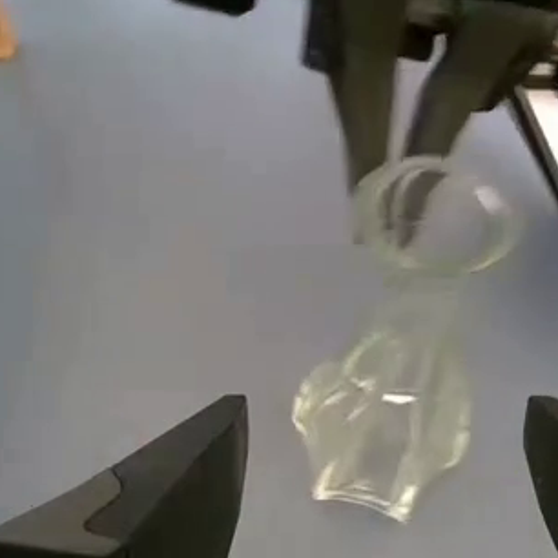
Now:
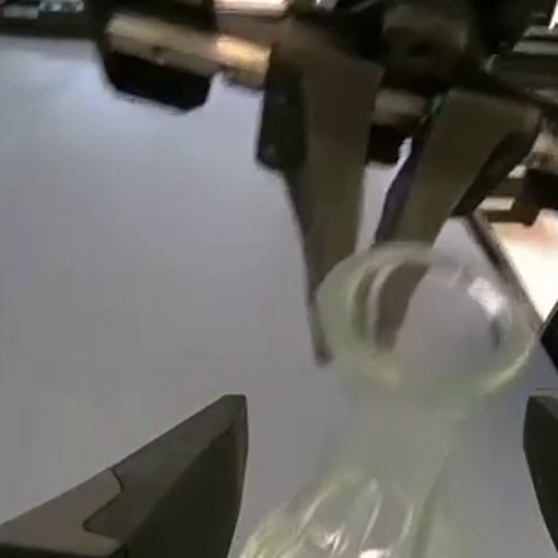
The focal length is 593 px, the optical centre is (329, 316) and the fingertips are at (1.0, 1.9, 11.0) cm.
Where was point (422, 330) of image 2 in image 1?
[436, 225]
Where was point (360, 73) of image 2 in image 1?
out of view
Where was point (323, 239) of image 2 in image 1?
[359, 142]
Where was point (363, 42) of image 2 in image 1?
out of view
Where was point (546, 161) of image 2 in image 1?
out of view
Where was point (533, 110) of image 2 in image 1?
[551, 16]
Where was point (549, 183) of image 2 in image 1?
out of view
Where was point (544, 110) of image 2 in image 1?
out of view
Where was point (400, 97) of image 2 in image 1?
out of view
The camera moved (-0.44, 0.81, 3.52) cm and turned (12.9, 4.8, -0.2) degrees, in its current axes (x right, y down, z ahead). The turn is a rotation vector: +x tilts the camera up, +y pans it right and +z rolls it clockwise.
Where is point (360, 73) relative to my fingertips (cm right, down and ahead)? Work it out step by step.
Match in image 1: out of view, so can't triangulate
Estimated depth ~ 15.5 cm
Right of the camera = (x - centre x) * depth / focal length = (360 - 329) * 15.5 / 593 = 0.8 cm
Down from the camera = (y - centre y) * depth / focal length = (73 - 316) * 15.5 / 593 = -6.4 cm
Offset = (right, down, depth) - fingertips = (0.8, -6.4, 15.5) - (1.0, 1.9, 11.0) = (-0.2, -8.3, 4.5) cm
If I closed now, would that point be between the fingertips? no
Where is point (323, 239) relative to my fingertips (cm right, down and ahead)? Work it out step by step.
Match in image 1: (359, 142)
Lens distortion: small
Corrected for the turn = (359, 142) rotated by (-12.9, -4.8, 0.2) degrees = (309, 280)
Disparity in y = 280 - 239 = 41 px
Pixels from centre = 280 - 316 = -36 px
Depth = (focal length * move down - pixels from centre * move ahead) / disparity = (593 * 0.81 - (-36) * 3.52) / 41 = (480.33 - (-126.72)) / 41 = 607.05 / 41 = 14.8 cm
Right of the camera = (x - centre x) * depth / focal length = (323 - 329) * 14.8 / 593 = -0.1 cm
Down from the camera = (y - centre y) * depth / focal length = (239 - 316) * 14.8 / 593 = -1.9 cm
Offset = (right, down, depth) - fingertips = (-0.1, -1.9, 14.8) - (1.0, 1.9, 11.0) = (-1.1, -3.8, 3.8) cm
If I closed now, would that point be between the fingertips? no
